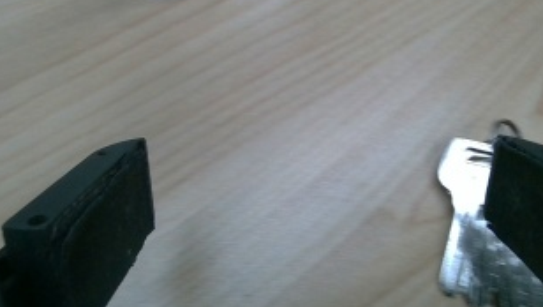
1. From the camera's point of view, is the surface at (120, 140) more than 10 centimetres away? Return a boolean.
True
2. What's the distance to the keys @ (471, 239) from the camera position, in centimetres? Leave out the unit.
12.2
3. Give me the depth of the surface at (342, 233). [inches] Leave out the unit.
4.9
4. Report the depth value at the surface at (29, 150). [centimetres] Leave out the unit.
13.7
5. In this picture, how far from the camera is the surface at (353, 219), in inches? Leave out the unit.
5.0
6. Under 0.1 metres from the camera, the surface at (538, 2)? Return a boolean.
False
